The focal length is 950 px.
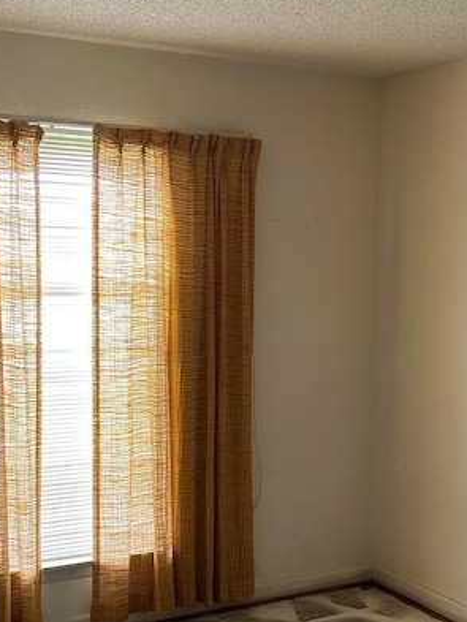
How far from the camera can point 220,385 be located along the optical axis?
3.97 m

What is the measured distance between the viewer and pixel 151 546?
12.7 feet

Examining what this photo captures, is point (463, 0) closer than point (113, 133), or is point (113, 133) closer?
point (463, 0)

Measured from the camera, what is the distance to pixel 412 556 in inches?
165

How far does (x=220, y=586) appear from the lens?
4.00 meters

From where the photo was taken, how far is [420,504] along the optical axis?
4.14 meters

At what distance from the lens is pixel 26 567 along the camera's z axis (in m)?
3.63

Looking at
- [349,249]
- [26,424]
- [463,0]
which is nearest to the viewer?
[463,0]

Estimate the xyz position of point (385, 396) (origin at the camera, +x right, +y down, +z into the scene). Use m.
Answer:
(0.71, 0.40, 4.37)

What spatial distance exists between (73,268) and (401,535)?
1893 mm

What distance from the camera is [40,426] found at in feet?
11.9

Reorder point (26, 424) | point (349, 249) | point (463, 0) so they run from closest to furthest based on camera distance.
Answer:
1. point (463, 0)
2. point (26, 424)
3. point (349, 249)

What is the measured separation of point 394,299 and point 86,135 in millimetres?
1547

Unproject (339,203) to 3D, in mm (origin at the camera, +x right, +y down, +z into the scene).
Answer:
(480, -480, 4308)

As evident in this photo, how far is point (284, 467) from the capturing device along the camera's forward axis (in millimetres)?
4222

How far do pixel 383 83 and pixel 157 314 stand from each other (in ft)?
5.06

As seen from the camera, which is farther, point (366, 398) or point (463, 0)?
point (366, 398)

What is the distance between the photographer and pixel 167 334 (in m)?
3.86

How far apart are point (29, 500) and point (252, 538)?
1018mm

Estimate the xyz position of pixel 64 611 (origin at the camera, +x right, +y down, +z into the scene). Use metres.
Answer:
(-0.67, 1.20, 3.76)

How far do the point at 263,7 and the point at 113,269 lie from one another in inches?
45.6

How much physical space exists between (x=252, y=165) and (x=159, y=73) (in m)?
0.52

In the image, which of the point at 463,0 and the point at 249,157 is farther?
the point at 249,157
